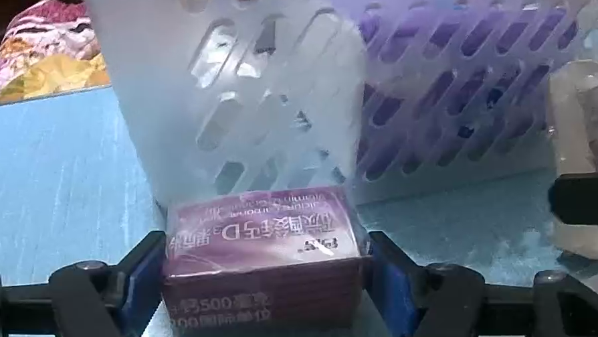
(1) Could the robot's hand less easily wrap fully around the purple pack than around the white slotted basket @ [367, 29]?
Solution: no
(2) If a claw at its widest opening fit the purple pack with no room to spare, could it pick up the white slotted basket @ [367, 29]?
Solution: no
